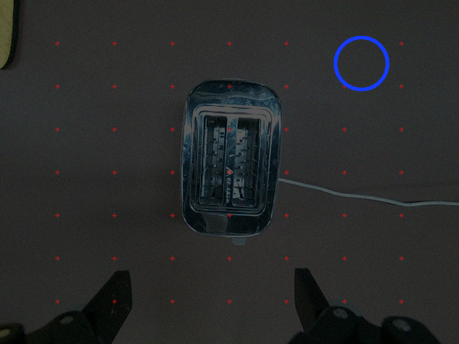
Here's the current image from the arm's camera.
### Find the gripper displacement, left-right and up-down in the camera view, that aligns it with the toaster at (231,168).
Right by 0.014m, then up by 0.036m

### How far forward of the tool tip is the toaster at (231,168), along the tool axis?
0.279m

